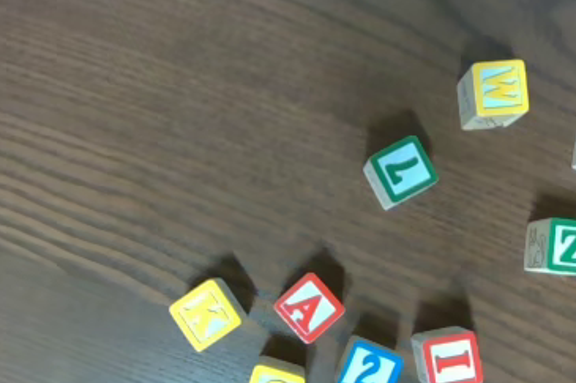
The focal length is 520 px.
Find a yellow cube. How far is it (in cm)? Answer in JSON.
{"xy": [205, 312], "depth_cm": 28.3}
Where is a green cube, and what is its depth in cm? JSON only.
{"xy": [564, 238], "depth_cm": 28.7}
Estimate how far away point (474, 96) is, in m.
0.289
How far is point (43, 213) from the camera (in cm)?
31.2
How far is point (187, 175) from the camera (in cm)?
31.4
